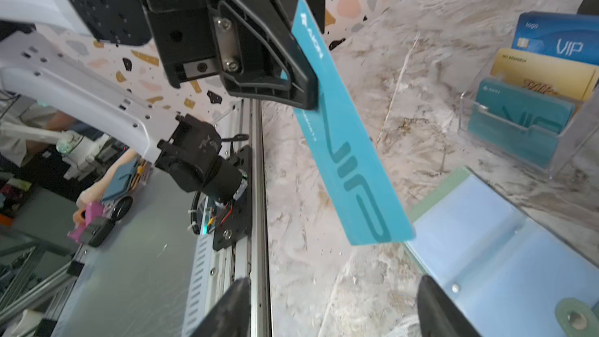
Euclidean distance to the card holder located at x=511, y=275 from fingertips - 20.2 centimetres
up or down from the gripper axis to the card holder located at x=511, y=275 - down
